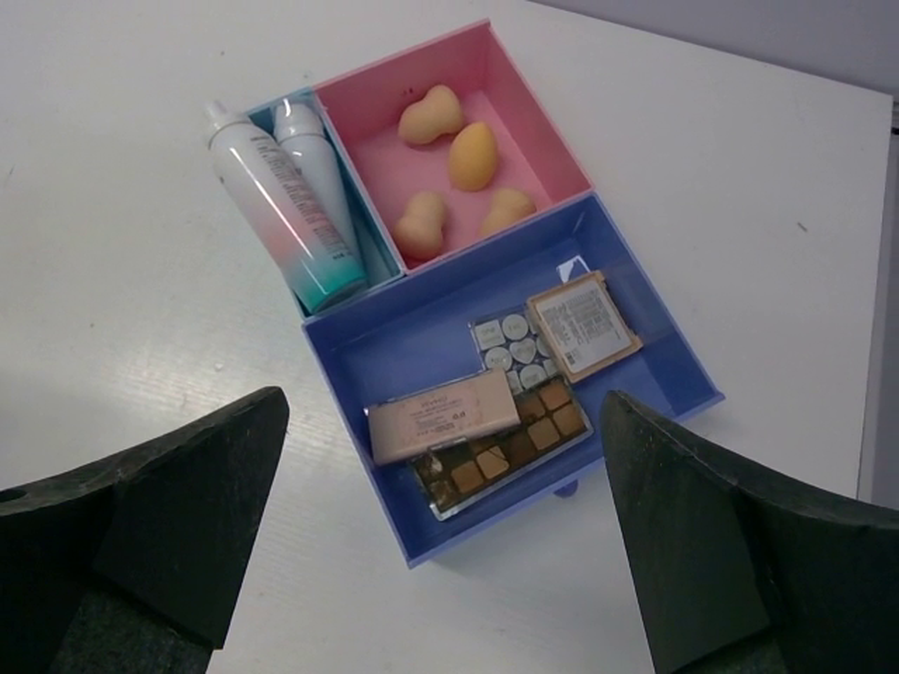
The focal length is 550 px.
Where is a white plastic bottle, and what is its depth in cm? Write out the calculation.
Position in the image: (254, 169)
Edge pixels: (211, 102), (341, 299)
Apparent size = sqrt((341 - 211)^2 + (299 - 102)^2) = 236 px
Physical size ≈ 16.1 cm
Depth = focal length * physical size / apparent size = 550 * 16.1 / 236 = 37.5 cm
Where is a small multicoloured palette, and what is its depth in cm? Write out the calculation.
Position in the image: (467, 471)
Edge pixels: (425, 491), (576, 401)
Apparent size = sqrt((576 - 425)^2 + (491 - 401)^2) = 176 px
Physical size ≈ 12.5 cm
Depth = focal length * physical size / apparent size = 550 * 12.5 / 176 = 39.1 cm
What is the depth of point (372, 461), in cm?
37.3
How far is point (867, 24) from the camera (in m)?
0.456
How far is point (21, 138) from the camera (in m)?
0.471
